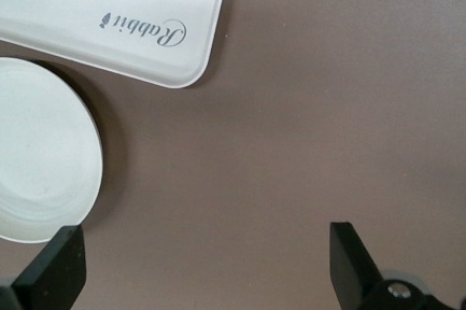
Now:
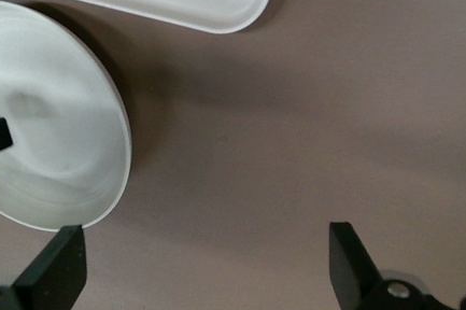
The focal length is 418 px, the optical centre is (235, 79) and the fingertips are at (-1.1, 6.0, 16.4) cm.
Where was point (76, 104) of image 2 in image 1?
[61, 138]
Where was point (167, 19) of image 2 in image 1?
[136, 77]
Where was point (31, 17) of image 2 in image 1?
[35, 71]
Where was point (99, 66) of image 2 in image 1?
[83, 108]
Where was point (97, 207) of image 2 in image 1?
[69, 220]
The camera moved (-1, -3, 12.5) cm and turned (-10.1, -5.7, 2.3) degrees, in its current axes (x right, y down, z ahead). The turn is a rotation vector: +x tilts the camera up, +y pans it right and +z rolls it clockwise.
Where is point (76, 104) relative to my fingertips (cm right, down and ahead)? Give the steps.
Same point in image 1: (61, 138)
Lens distortion: small
With the camera's turn undone = (61, 138) rotated by (10.1, 5.7, -2.3) degrees = (110, 69)
Parallax in y = 69 - 104 = -35 px
Pixels from centre = 69 - 79 = -10 px
Depth = (focal length * move down - pixels from centre * move ahead) / parallax = (418 * (-3) - (-10) * 12.5) / (-35) = (-1254 - (-125)) / (-35) = -1129 / (-35) = 32.3 cm
Right of the camera = (x - centre x) * depth / focal length = (76 - 235) * 32.3 / 418 = -12.3 cm
Down from the camera = (y - centre y) * depth / focal length = (104 - 79) * 32.3 / 418 = 1.9 cm
Offset = (right, down, depth) - fingertips = (-12.3, 1.9, 32.3) - (-1.1, 6.0, 16.4) = (-11.2, -4.1, 15.9) cm
Between the fingers? no
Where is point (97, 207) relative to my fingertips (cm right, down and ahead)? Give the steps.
Same point in image 1: (69, 220)
Lens distortion: small
With the camera's turn undone = (69, 220) rotated by (10.1, 5.7, -2.3) degrees = (125, 144)
Parallax in y = 144 - 207 = -63 px
Pixels from centre = 144 - 79 = 65 px
Depth = (focal length * move down - pixels from centre * move ahead) / parallax = (418 * (-3) - 65 * 12.5) / (-63) = (-1254 - 812.5) / (-63) = -2066.5 / (-63) = 32.8 cm
Right of the camera = (x - centre x) * depth / focal length = (97 - 235) * 32.8 / 418 = -10.8 cm
Down from the camera = (y - centre y) * depth / focal length = (207 - 79) * 32.8 / 418 = 10.0 cm
Offset = (right, down, depth) - fingertips = (-10.8, 10.0, 32.8) - (-1.1, 6.0, 16.4) = (-9.7, 4.0, 16.4) cm
Between the fingers? no
